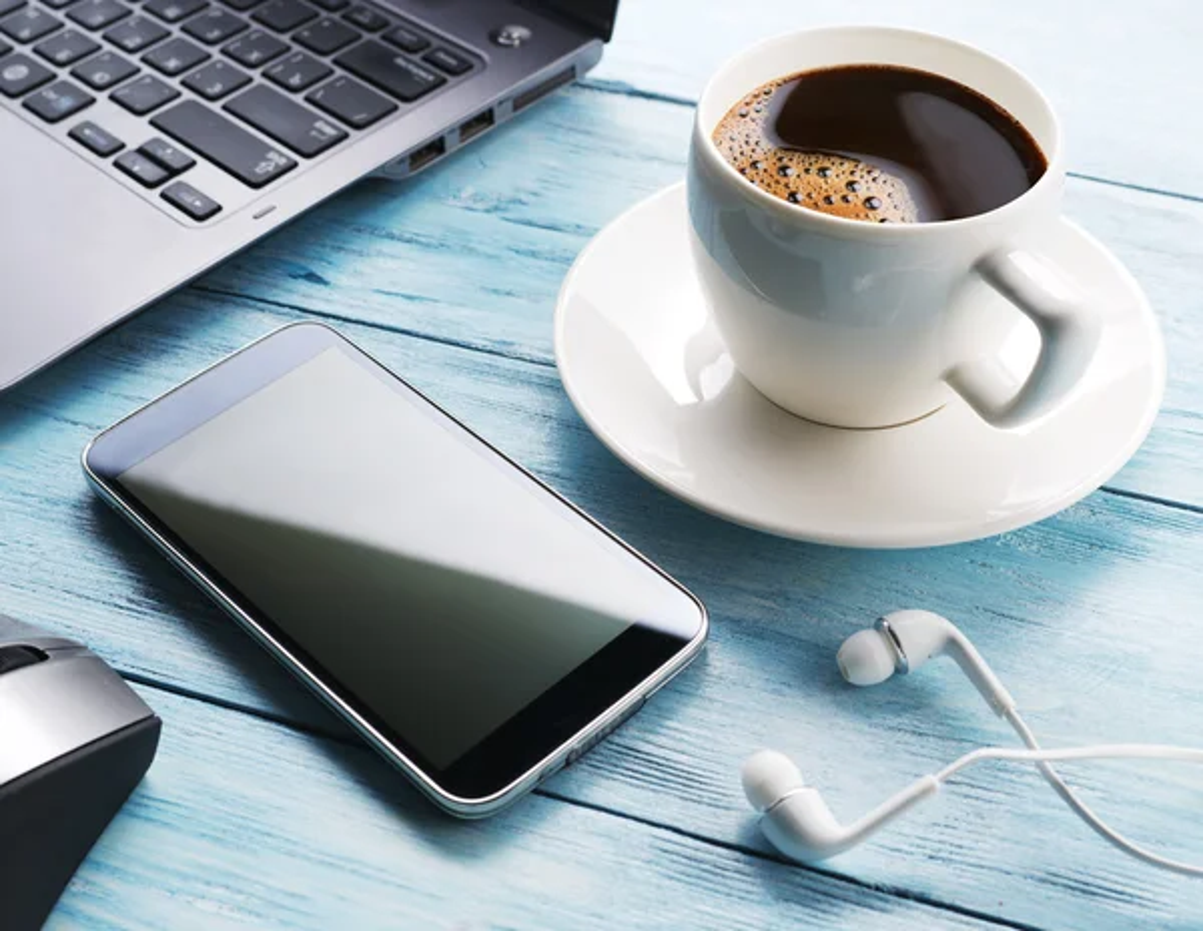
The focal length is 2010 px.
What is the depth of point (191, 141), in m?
0.545
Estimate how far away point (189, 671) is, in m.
0.451
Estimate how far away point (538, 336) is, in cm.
53.1
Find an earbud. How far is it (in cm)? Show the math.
Position in the image: (809, 809)
Edge pixels: (748, 799), (933, 793)
Apparent size = sqrt((933 - 748)^2 + (799 - 793)^2) = 185 px
Actual size ≈ 3.8 cm
Depth = focal length * actual size / apparent size = 2010 * 3.8 / 185 = 41.3 cm
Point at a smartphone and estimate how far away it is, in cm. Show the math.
Position in the image: (397, 564)
Edge pixels: (145, 408), (626, 715)
Apparent size = sqrt((626 - 145)^2 + (715 - 408)^2) = 571 px
Actual size ≈ 13.0 cm
Depth = focal length * actual size / apparent size = 2010 * 13.0 / 571 = 45.8 cm
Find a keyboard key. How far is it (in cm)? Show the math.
Position in the image: (223, 143)
Edge pixels: (161, 113), (283, 173)
Apparent size = sqrt((283 - 161)^2 + (173 - 113)^2) = 136 px
Actual size ≈ 3.7 cm
Depth = focal length * actual size / apparent size = 2010 * 3.7 / 136 = 54.7 cm
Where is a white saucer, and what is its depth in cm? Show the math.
Position in the image: (821, 468)
Edge pixels: (562, 366), (1133, 450)
Apparent size = sqrt((1133 - 562)^2 + (450 - 366)^2) = 577 px
Actual size ≈ 13.8 cm
Depth = focal length * actual size / apparent size = 2010 * 13.8 / 577 = 48.1 cm
